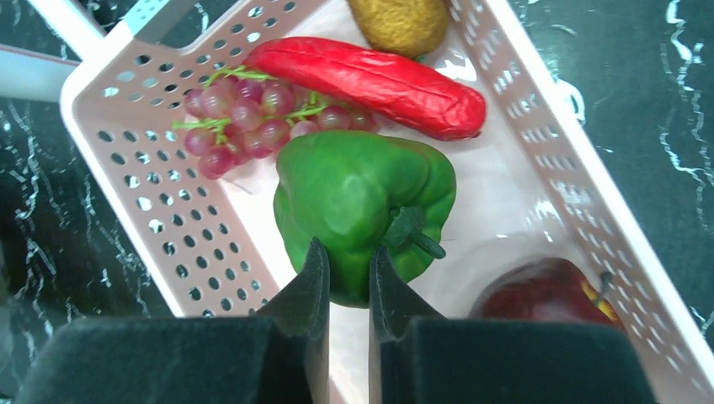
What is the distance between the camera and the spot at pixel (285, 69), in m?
0.190
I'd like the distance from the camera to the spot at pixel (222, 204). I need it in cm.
25.8
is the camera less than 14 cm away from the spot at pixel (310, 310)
yes
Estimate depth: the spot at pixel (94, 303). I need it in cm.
33.1
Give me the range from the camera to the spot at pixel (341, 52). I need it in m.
0.179
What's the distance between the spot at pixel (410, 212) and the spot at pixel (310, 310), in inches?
2.9
